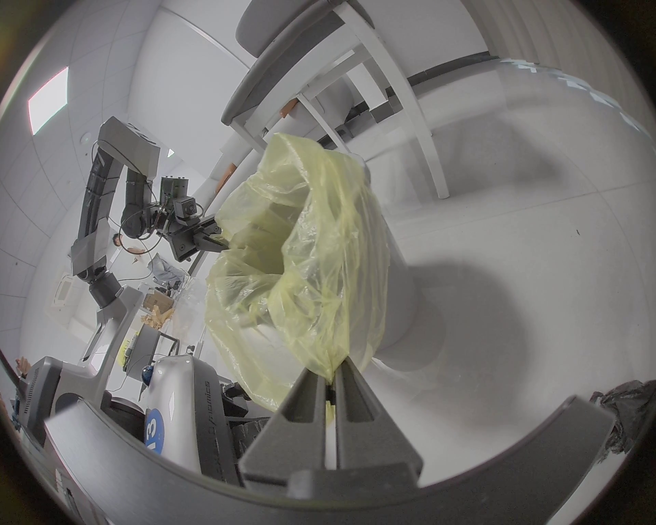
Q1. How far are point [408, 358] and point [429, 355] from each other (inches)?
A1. 1.3 in

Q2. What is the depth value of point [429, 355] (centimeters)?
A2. 22.0 cm

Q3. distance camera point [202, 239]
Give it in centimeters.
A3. 25.3 cm

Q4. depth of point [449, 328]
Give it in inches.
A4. 8.7 in

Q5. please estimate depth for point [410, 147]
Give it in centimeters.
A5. 54.3 cm

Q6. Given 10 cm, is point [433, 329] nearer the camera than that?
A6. nope

